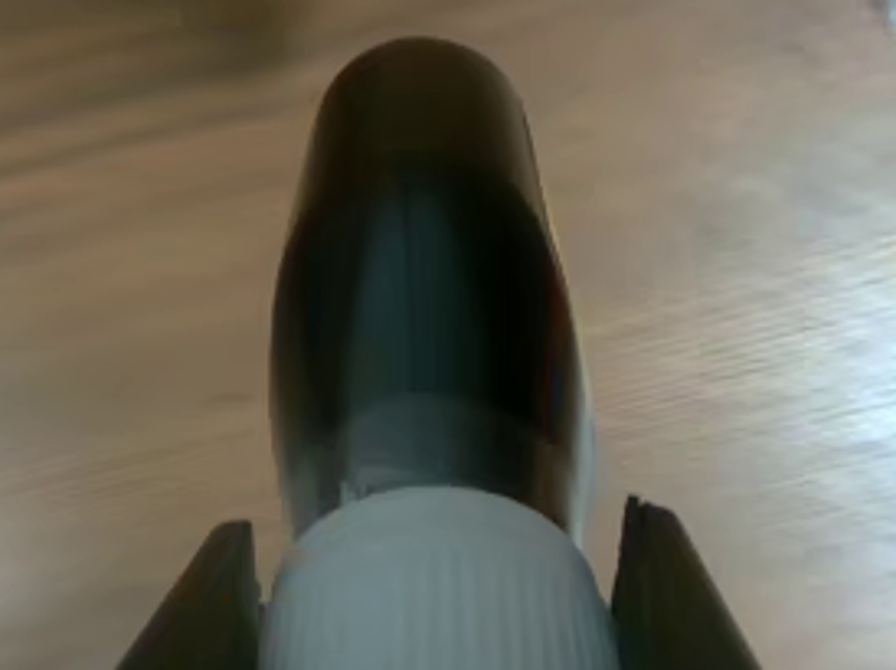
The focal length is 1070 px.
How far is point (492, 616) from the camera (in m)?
0.07
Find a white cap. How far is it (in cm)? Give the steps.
Location: (439, 655)
Edges: (266, 635), (613, 635)
Size in the image = 613 - 266 = 347 px
Physical size ≈ 2.3 cm
Depth = focal length × physical size / size in the image = 1070 × 2.3 / 347 = 7.1 cm
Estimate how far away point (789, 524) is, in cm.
25.9
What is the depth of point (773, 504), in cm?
25.7
